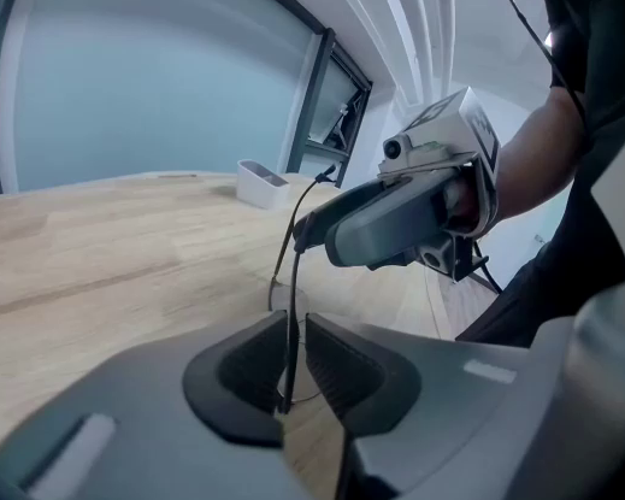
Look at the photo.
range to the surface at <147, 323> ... 12.7 cm
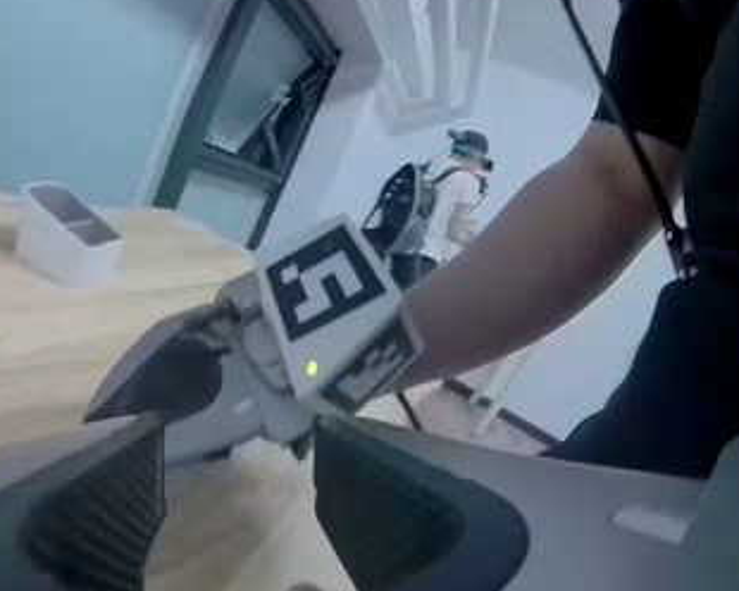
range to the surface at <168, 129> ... 110.0 cm
